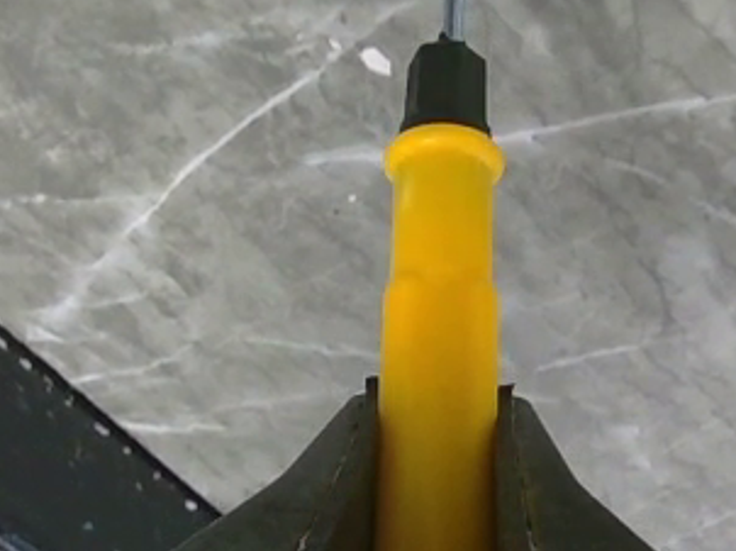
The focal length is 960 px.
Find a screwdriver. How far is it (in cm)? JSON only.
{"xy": [444, 520], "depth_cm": 9.5}
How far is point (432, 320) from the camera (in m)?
0.131
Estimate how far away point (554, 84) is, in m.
0.231
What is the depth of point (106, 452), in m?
0.298
